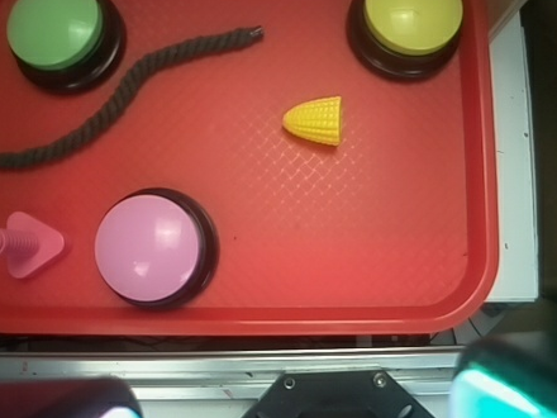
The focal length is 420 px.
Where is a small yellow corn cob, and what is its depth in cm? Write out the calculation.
Position in the image: (315, 120)
Endpoints: (282, 121), (341, 121)
Size in the image = 341 - 282 = 59 px
True size: about 4.3 cm
Distance = focal length * true size / size in the image = 420 * 4.3 / 59 = 30.6 cm
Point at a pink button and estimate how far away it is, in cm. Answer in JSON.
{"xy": [153, 248], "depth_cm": 26.8}
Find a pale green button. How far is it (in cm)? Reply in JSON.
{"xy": [60, 28], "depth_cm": 27.5}
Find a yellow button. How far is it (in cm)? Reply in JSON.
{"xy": [413, 12], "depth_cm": 28.3}
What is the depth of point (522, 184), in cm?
32.2
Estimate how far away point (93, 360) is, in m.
0.303
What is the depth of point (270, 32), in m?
0.315
